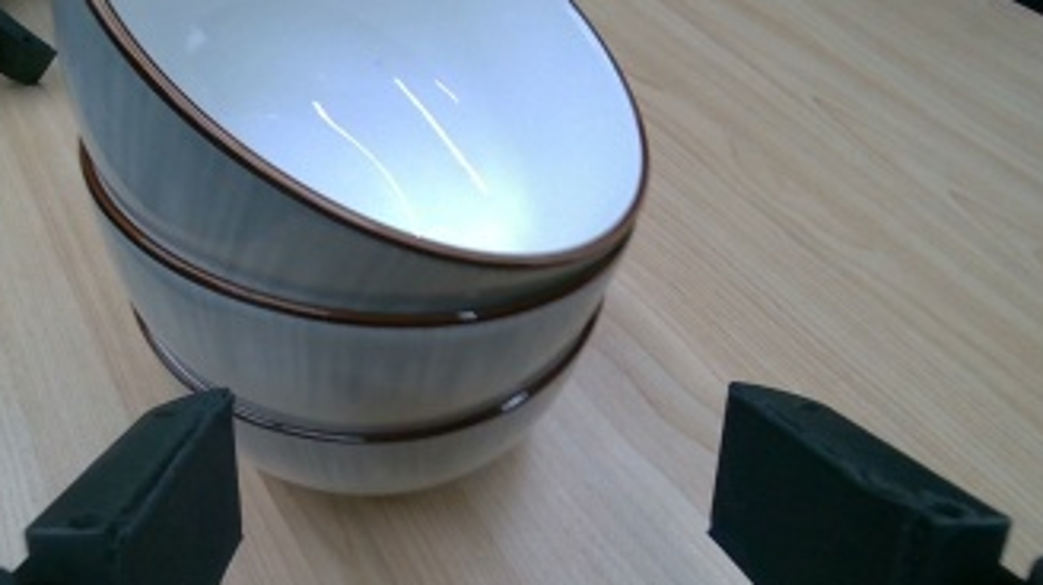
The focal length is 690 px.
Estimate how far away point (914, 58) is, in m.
0.349
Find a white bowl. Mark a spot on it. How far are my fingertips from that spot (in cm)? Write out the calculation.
Where the fingertips would meet: pixel (475, 431), depth ~ 11.2 cm
White bowl: pixel (335, 370), depth ~ 12.1 cm
Ahead = object depth - fingertip depth = 12.1 - 11.2 = 0.9 cm
Right of the fingertips ~ -2.4 cm
Down from the fingertips ~ -1.0 cm
Distance = sqrt(ahead**2 + right**2 + down**2) = sqrt(0.9**2 + (-2.4)**2 + (-1.0)**2) = 2.8 cm
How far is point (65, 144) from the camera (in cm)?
27.8
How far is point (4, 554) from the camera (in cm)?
18.3
